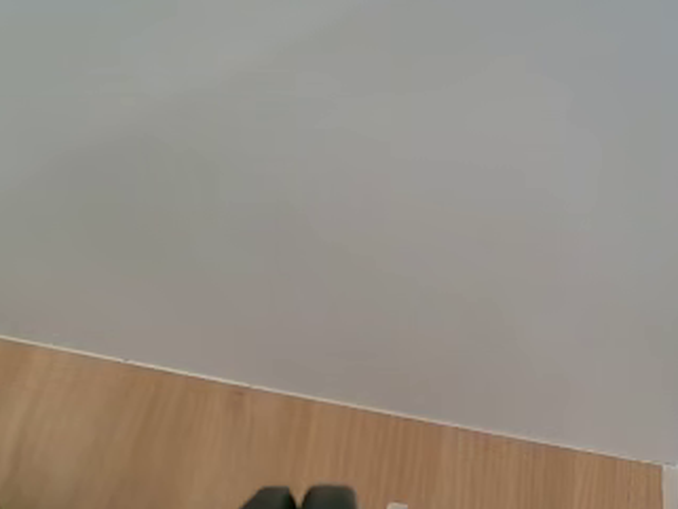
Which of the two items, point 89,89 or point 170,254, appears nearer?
point 89,89

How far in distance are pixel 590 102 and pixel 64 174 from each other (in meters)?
0.251

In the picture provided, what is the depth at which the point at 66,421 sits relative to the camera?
0.508 m

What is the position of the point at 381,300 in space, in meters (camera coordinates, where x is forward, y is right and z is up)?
(0.432, 0.023, -0.025)

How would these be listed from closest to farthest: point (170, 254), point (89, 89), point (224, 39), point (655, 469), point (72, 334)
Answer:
point (224, 39) → point (89, 89) → point (170, 254) → point (655, 469) → point (72, 334)

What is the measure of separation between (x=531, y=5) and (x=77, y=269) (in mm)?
297

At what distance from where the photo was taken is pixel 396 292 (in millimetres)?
424

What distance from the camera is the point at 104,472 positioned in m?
0.486

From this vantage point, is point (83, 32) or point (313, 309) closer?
point (83, 32)

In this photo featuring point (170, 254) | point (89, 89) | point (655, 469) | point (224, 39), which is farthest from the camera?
point (655, 469)

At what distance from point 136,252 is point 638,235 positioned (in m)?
0.257

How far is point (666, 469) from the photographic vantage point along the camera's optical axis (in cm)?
49.0

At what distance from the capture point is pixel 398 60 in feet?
1.044

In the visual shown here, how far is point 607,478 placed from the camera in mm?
487

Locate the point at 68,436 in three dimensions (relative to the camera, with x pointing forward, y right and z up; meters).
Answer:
(0.501, -0.163, -0.111)

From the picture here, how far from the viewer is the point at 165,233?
428mm

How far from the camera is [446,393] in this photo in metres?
0.486

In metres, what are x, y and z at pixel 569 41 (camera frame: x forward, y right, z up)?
(0.296, 0.084, 0.077)

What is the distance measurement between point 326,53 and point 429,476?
274 millimetres

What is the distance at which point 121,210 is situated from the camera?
422 millimetres

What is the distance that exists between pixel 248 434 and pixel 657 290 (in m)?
0.259

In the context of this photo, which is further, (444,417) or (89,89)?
(444,417)

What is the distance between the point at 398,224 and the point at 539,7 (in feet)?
0.424
